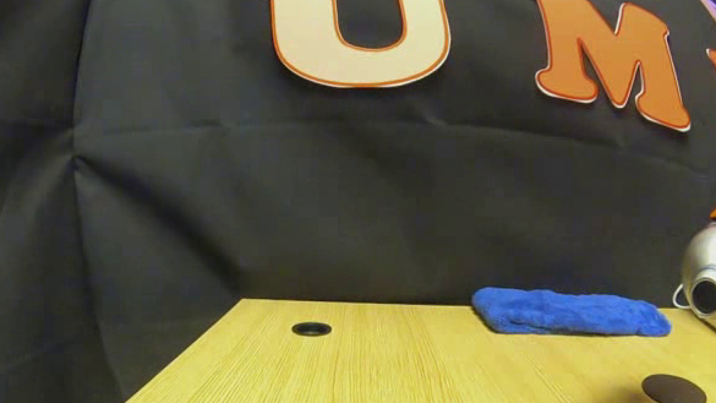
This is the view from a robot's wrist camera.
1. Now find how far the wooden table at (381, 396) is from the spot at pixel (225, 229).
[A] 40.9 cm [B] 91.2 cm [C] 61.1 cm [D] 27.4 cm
A
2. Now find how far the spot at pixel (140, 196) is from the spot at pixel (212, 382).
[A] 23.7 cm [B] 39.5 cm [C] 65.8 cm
B
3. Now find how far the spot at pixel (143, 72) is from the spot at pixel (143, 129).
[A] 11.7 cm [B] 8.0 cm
A
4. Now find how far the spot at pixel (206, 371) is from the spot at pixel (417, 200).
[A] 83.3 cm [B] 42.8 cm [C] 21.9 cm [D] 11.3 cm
B
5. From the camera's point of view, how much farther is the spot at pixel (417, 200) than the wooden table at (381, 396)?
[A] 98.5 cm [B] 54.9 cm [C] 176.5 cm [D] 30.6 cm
D
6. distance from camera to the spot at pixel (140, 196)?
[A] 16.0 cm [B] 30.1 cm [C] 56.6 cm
C
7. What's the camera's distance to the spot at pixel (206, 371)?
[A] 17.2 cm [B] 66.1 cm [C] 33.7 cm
C
